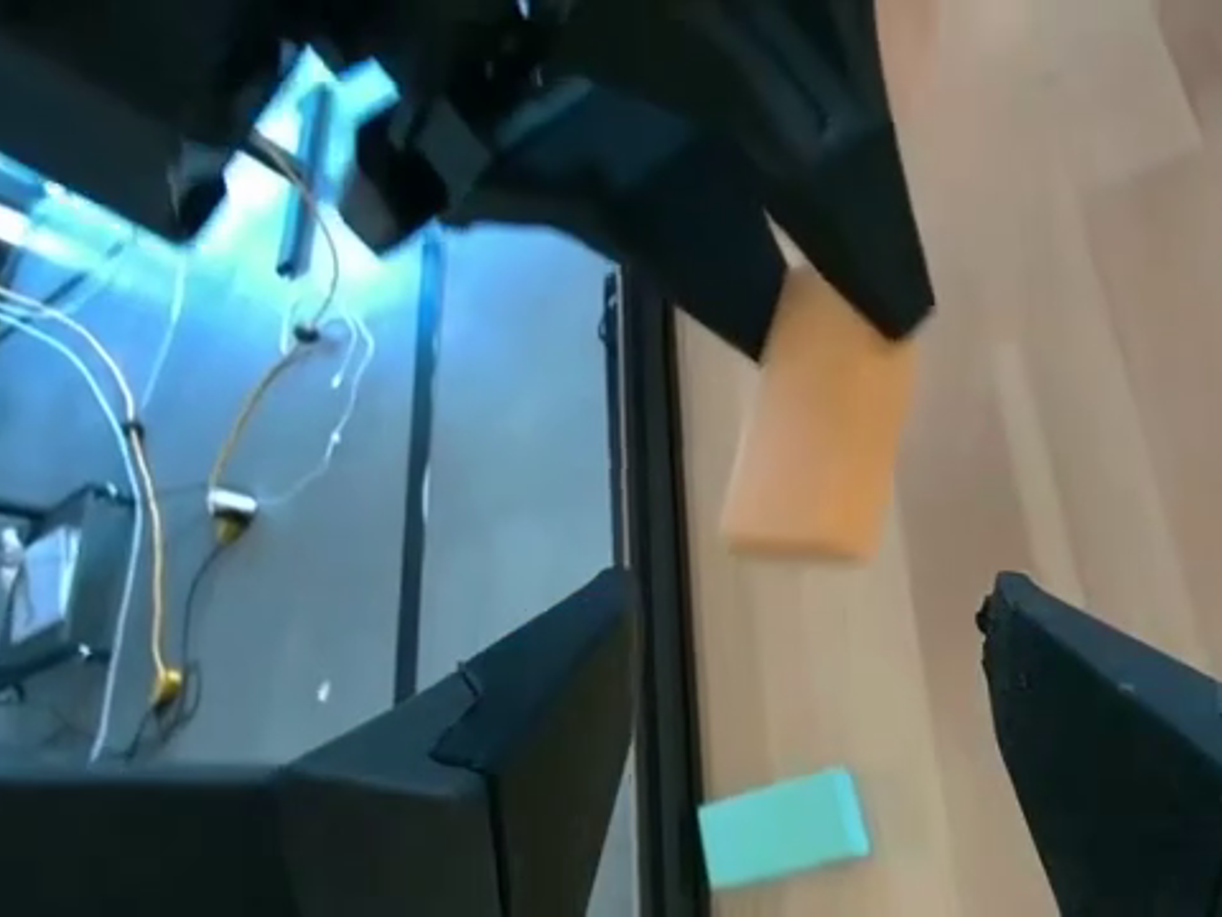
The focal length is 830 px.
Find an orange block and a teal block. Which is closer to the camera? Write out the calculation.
Orange block: pixel (813, 480), depth ≈ 14.9 cm
Teal block: pixel (785, 829), depth ≈ 29.9 cm
Compare the depths: 14.9 < 29.9
Closer: orange block
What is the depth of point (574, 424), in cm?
163.0
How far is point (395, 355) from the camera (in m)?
2.074
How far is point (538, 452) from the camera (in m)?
1.660
